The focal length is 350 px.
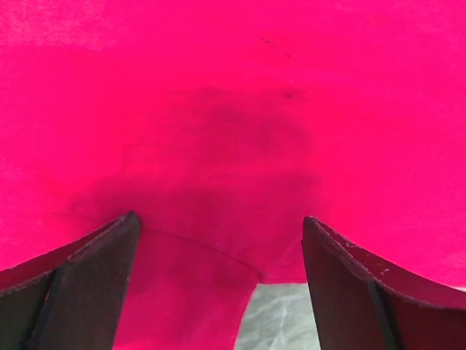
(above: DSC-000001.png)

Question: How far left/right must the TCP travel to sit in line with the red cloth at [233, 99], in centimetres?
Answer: 0.6cm right

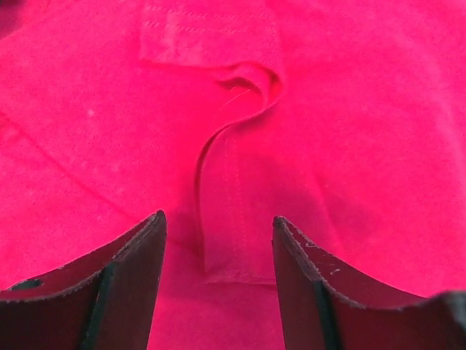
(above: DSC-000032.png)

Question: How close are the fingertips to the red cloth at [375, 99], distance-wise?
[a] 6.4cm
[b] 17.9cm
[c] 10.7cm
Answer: [c] 10.7cm

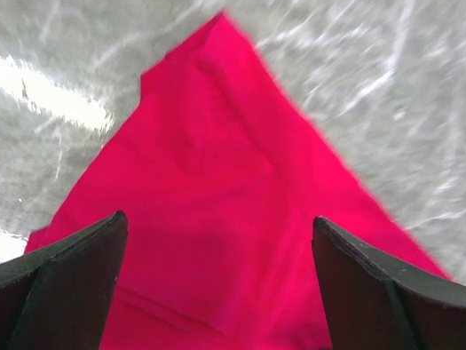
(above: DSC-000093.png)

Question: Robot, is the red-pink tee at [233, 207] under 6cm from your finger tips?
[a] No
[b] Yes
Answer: [a] No

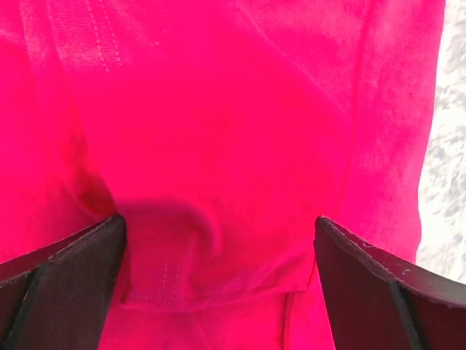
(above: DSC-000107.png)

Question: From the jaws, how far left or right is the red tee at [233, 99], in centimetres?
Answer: 0.6cm right

